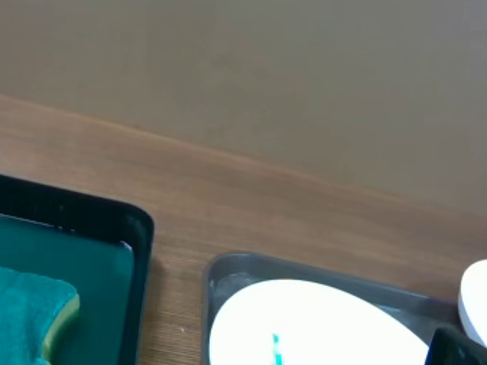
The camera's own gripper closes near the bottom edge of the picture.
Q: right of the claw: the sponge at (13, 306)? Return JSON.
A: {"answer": false}
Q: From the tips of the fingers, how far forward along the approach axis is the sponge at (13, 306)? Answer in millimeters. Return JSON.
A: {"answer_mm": 143}
